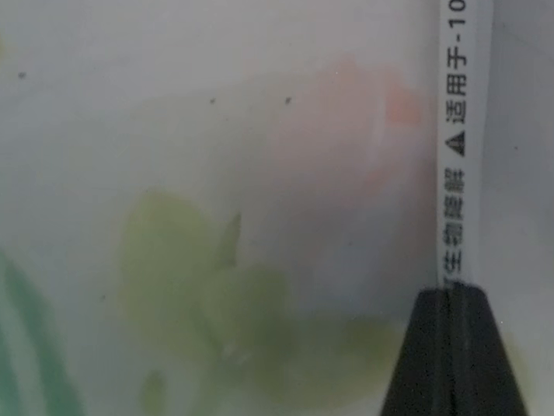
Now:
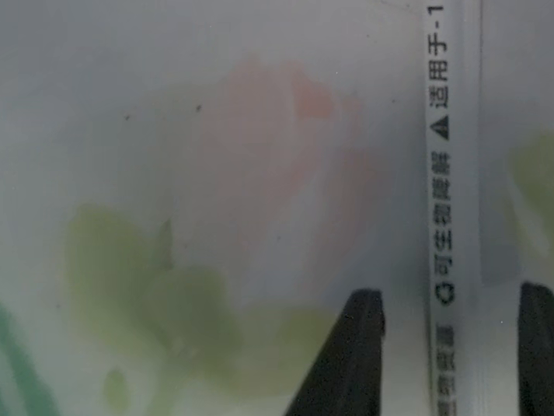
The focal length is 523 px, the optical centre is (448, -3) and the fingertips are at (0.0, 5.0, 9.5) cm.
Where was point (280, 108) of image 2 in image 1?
[370, 110]
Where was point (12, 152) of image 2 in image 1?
[79, 124]
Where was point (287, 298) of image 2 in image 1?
[350, 306]
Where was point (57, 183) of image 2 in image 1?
[122, 163]
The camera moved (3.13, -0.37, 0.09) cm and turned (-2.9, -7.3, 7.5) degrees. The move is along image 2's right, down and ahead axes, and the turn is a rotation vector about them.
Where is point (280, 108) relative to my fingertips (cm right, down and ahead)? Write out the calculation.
In image 1: (370, 110)
Lens distortion: small
Without the rotation = (370, 110) rotated by (2.9, 7.3, -7.5) degrees = (451, 86)
Shift in x = 451 - 280 = 171 px
Pixels from centre = 451 - 448 = 3 px
Depth = (focal length * move right - pixels from centre * move ahead) / shift = (523 * 3.13 - 3 * 0.09) / 171 = (1636.99 - 0.27) / 171 = 1636.72 / 171 = 9.6 cm
Right of the camera = (x - centre x) * depth / focal length = (280 - 448) * 9.6 / 523 = -3.1 cm
Down from the camera = (y - centre y) * depth / focal length = (108 - (-3)) * 9.6 / 523 = 2.0 cm
Offset = (right, down, depth) - fingertips = (-3.1, 2.0, 9.6) - (0.0, 5.0, 9.5) = (-3.1, -3.0, 0.1) cm
Between the fingers? no
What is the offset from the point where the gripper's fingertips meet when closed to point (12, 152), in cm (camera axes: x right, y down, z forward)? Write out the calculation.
In image 1: (79, 124)
Lens distortion: small
Without the rotation = (79, 124) rotated by (2.9, 7.3, -7.5) degrees = (190, 127)
Shift in x = 190 - 12 = 178 px
Pixels from centre = 190 - 448 = -258 px
Depth = (focal length * move right - pixels from centre * move ahead) / shift = (523 * 3.13 - (-258) * 0.09) / 178 = (1636.99 - (-23.22)) / 178 = 1660.21 / 178 = 9.3 cm
Right of the camera ≈ -7.8 cm
Down from the camera ≈ 2.6 cm
Offset = (right, down, depth) - fingertips = (-7.8, 2.6, 9.3) - (0.0, 5.0, 9.5) = (-7.8, -2.4, -0.2) cm
Between the fingers? no
